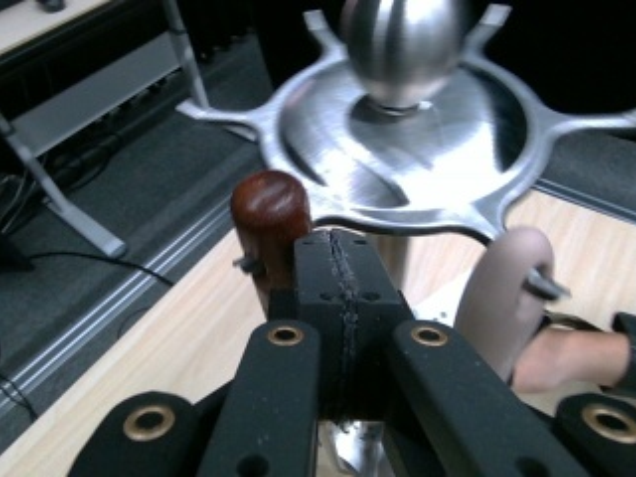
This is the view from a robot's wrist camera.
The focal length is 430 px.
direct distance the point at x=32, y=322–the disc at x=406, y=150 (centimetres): 160.4
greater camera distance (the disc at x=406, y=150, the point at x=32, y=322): point at x=32, y=322
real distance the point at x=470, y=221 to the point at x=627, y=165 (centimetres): 167.5
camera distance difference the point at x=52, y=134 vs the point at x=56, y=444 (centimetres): 106.4
